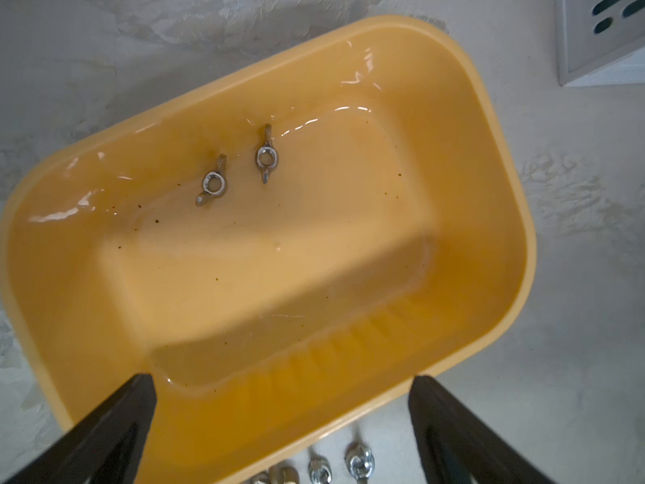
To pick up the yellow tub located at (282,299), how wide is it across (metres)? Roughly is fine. Around 0.16 metres, I'd say.
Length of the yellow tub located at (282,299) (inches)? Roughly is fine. That's around 10 inches.
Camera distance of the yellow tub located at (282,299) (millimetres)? I'd estimate 186 millimetres.
